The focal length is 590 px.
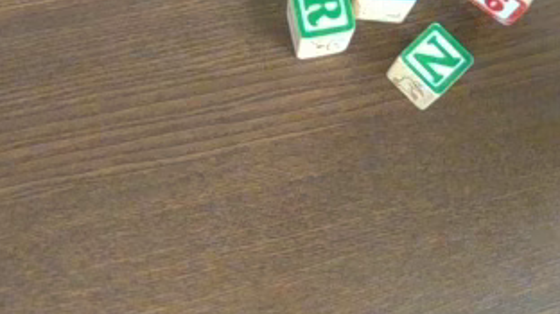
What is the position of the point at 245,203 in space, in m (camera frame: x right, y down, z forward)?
(-0.019, 0.026, 0.319)

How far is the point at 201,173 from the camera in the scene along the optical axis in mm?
321

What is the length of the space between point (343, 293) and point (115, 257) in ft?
0.405

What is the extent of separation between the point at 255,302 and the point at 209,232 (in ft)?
0.148

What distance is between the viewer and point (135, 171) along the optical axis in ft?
1.051

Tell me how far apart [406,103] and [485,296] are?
11.7 cm

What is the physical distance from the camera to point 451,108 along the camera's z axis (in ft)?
1.091

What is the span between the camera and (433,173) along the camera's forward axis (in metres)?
0.325

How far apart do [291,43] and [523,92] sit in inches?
5.42

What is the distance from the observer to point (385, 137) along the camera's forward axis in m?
0.328

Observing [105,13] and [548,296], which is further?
[105,13]

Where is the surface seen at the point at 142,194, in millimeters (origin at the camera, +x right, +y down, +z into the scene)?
(-74, 21, 318)

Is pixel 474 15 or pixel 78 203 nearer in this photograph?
pixel 78 203

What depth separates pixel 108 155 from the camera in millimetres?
322

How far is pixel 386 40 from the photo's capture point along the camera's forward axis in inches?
13.34

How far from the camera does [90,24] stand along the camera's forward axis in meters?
0.335

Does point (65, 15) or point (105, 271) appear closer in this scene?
point (105, 271)

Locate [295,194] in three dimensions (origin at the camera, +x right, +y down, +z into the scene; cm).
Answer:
(0.9, 2.1, 32.1)

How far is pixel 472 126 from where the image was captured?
33.1 centimetres

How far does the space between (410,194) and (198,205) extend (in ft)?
0.384

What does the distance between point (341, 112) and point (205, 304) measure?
129mm
